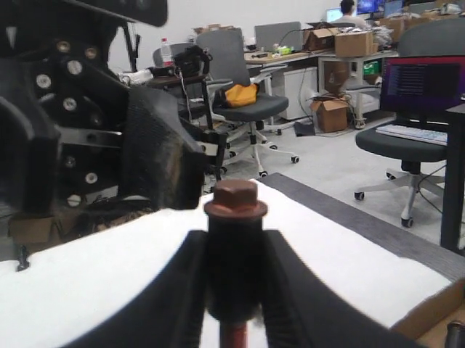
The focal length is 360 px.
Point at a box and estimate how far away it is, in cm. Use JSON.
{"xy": [331, 110], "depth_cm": 334.4}
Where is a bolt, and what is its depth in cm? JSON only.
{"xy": [235, 202], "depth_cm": 10.5}
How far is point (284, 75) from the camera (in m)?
3.610
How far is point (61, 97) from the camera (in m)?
0.168
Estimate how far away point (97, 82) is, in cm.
17.4
